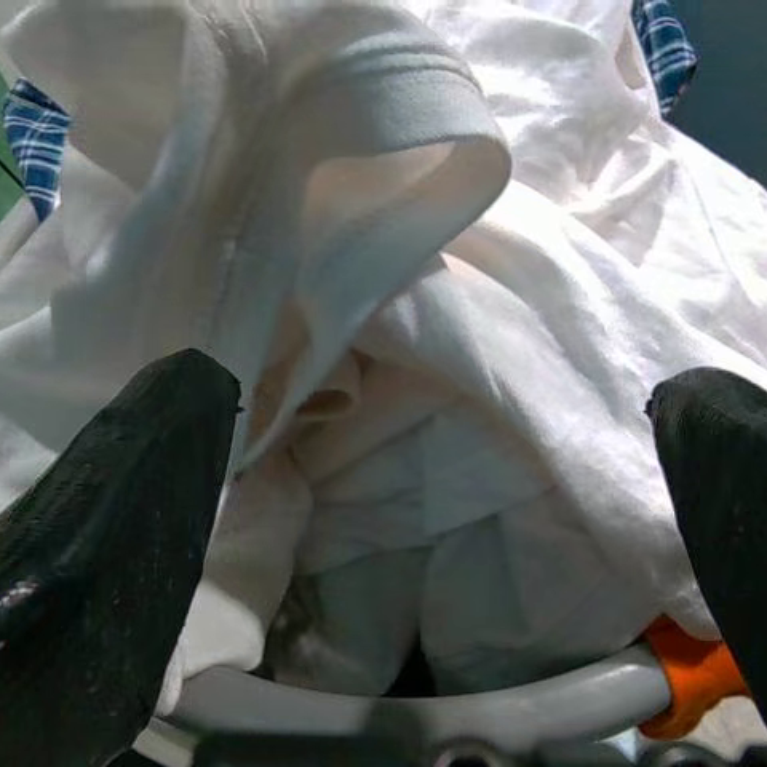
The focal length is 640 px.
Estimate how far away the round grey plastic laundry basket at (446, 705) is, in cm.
16.6
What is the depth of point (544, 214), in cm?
15.5
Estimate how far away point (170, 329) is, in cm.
14.1
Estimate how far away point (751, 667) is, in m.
0.08
